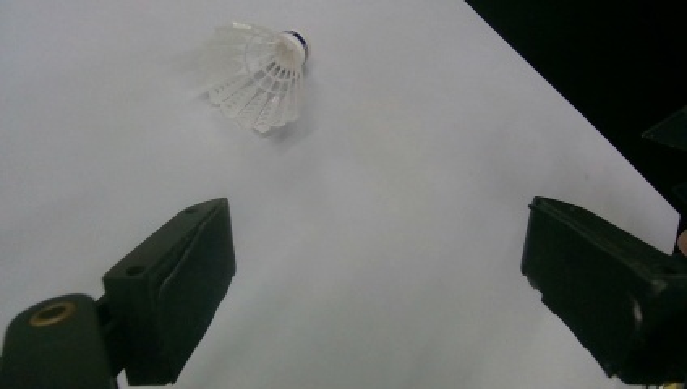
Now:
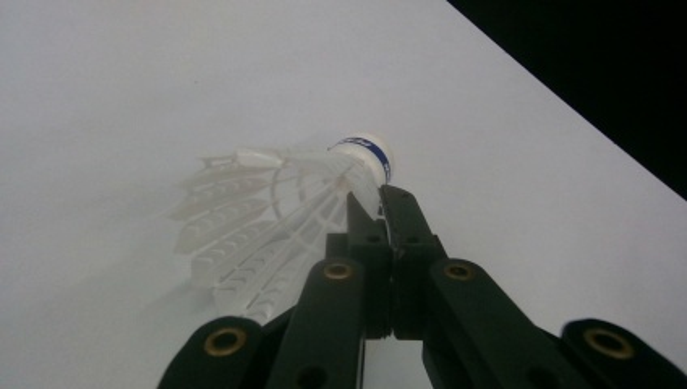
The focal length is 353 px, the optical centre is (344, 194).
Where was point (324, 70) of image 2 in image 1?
out of view
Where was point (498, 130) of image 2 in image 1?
[420, 37]
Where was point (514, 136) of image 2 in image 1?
[432, 43]
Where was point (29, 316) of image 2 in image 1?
[132, 112]
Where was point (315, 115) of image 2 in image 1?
[281, 20]
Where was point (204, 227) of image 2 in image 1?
[215, 79]
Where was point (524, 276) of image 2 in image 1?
[417, 127]
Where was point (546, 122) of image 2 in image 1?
[463, 34]
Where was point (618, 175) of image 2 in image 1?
[512, 75]
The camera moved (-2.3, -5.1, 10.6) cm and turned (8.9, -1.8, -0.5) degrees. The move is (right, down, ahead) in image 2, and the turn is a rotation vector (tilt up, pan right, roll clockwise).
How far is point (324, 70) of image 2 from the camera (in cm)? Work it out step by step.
Same point in image 1: out of view, so can't triangulate
Estimated depth ~ 21.2 cm
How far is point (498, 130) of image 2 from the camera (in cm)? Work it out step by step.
Same point in image 1: (420, 37)
Lens distortion: small
Without the rotation = (420, 37) rotated by (-8.9, 1.8, 0.5) degrees = (428, 99)
Shift in x = 428 - 498 = -70 px
Pixels from centre = 428 - 344 = 84 px
Depth = (focal length * move right - pixels from centre * move ahead) / shift = (353 * (-2.3) - 84 * 10.6) / (-70) = (-811.9 - 890.4) / (-70) = -1702.3 / (-70) = 24.3 cm
